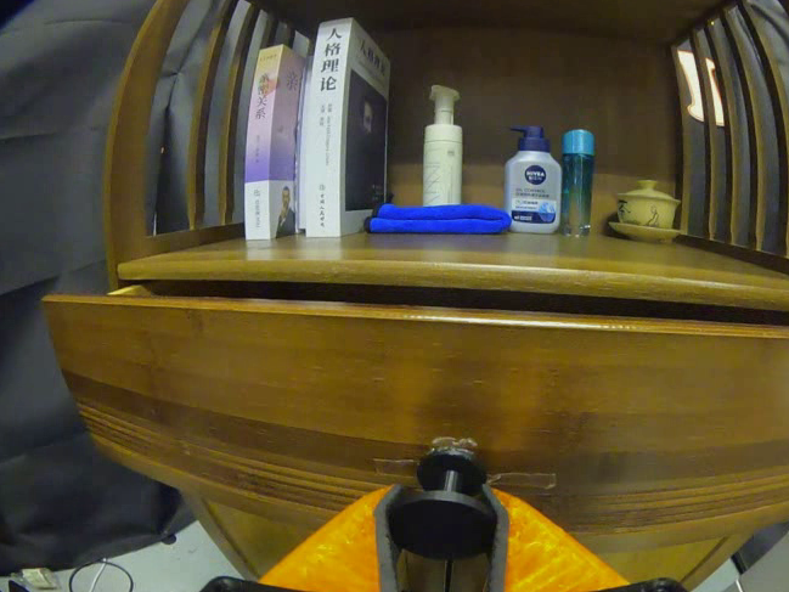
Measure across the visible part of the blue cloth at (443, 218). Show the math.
Actual size ≈ 13.3 cm
Opposite edges: (370, 218), (509, 218)
Apparent size = 509 - 370 = 139 px
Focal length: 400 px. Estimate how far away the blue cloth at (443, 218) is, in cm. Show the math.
Distance from the camera = focal length * actual size / apparent size = 400 * 13.3 / 139 = 38.3 cm
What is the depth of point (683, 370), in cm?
13.6
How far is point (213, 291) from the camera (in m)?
0.23
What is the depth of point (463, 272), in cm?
19.4
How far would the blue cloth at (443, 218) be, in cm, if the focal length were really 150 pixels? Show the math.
Distance from the camera = focal length * actual size / apparent size = 150 * 13.3 / 139 = 14.4 cm
